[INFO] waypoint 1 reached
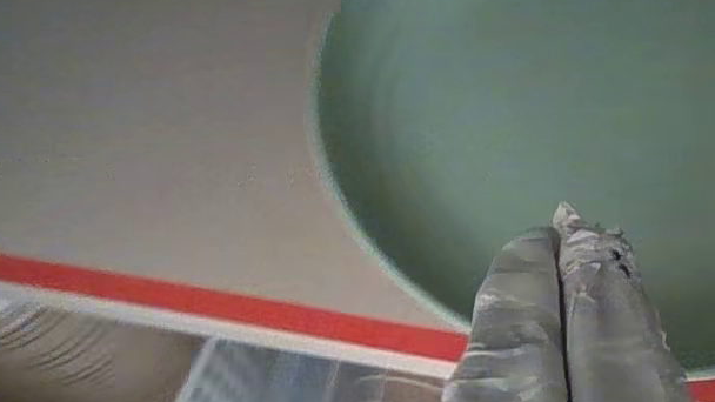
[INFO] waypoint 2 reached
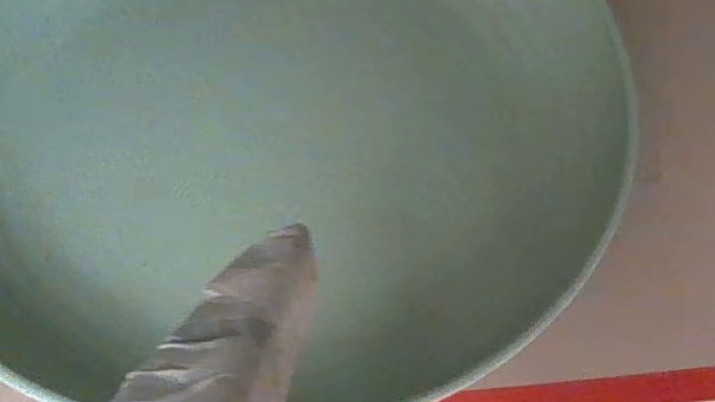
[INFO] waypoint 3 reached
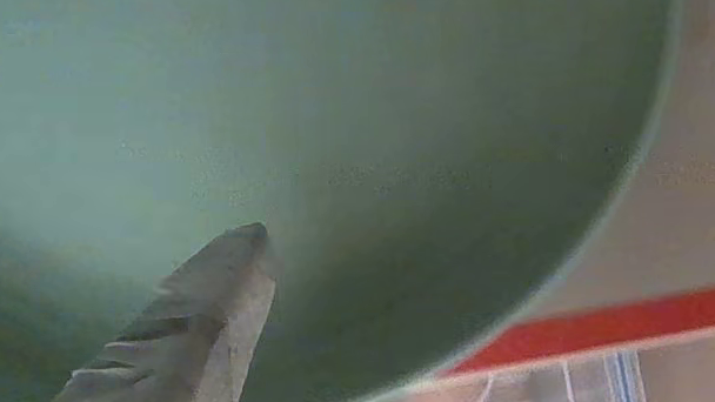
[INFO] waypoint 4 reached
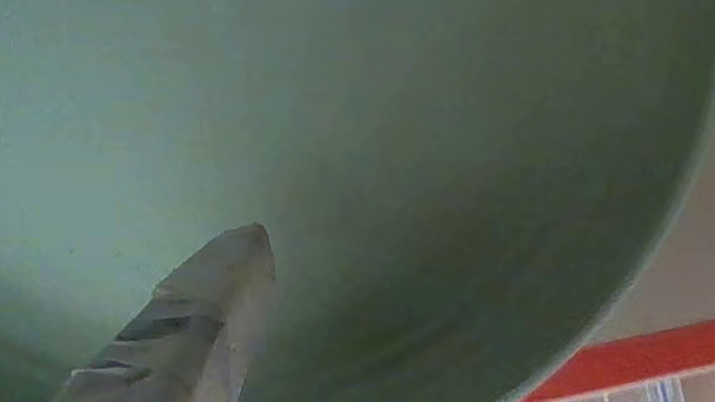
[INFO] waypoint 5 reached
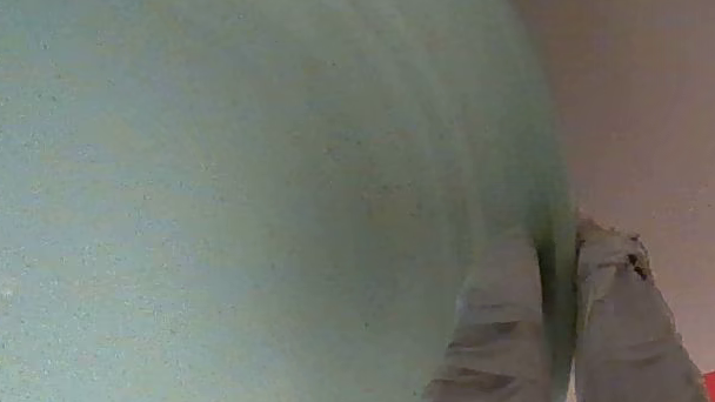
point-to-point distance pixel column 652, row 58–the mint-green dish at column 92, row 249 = 4.6 inches
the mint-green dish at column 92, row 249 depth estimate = 6.1 inches
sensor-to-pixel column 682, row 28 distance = 5.9 inches
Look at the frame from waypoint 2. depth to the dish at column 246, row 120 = 9.7 inches
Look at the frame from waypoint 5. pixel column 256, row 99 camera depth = 6.0 inches
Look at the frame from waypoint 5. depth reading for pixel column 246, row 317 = 6.0 inches
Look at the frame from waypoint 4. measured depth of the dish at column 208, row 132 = 6.8 inches
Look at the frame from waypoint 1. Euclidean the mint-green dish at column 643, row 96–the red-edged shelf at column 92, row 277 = 7.6 inches
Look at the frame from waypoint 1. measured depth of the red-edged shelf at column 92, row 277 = 10.3 inches
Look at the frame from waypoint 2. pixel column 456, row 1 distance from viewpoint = 10.5 inches
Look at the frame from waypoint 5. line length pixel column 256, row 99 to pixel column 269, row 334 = 1.8 inches
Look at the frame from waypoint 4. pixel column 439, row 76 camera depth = 6.7 inches
